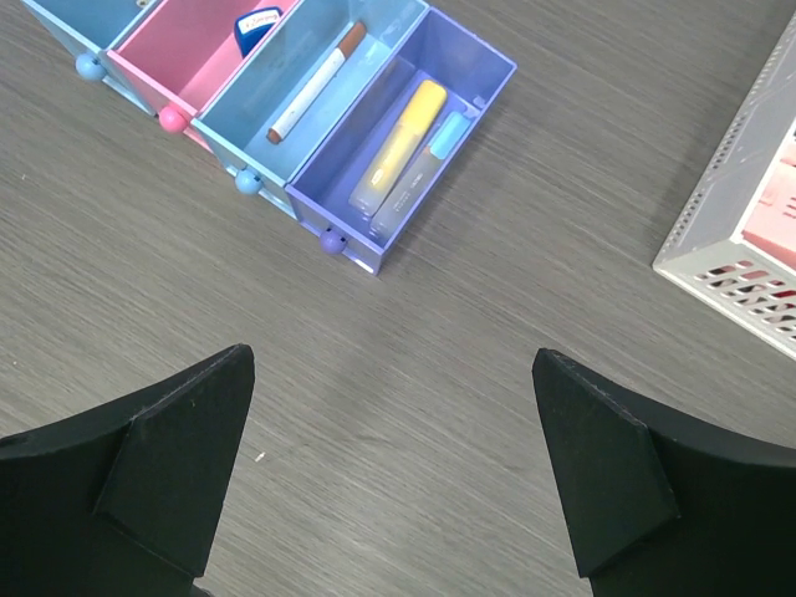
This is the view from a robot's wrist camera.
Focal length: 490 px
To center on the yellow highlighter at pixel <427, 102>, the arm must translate right.
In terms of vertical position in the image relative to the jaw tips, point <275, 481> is further down.
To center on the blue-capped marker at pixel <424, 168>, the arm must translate right.
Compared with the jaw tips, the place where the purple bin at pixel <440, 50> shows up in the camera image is higher.
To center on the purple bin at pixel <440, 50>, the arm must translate right.
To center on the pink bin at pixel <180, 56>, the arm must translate left.
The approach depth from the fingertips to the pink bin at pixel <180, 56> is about 29 centimeters.
